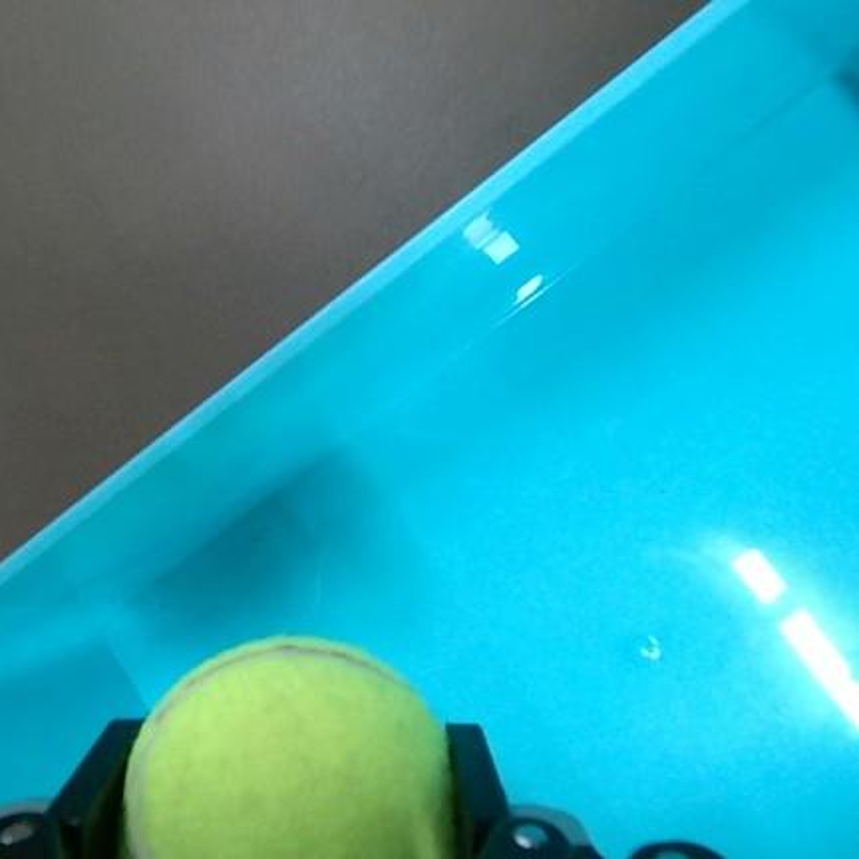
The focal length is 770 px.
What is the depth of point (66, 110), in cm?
27.8
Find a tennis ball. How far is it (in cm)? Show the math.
Location: (291, 776)
Opposite edges: (124, 795), (450, 795)
Size in the image = 450 - 124 = 326 px
Real size: about 5.6 cm
Depth = focal length * real size / size in the image = 770 * 5.6 / 326 = 13.2 cm
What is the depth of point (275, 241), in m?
0.27
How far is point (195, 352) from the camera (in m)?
0.27
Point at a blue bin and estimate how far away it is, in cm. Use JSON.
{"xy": [621, 462], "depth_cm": 25.3}
